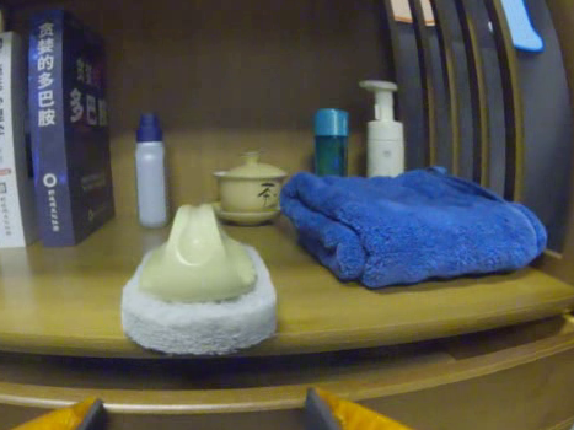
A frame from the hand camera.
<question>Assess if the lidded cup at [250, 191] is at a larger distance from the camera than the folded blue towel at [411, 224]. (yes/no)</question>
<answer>Yes.</answer>
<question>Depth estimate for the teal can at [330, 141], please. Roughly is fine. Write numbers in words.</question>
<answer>Forty-four centimetres.</answer>
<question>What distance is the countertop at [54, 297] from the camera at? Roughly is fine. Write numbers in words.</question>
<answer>Twenty-one centimetres.</answer>
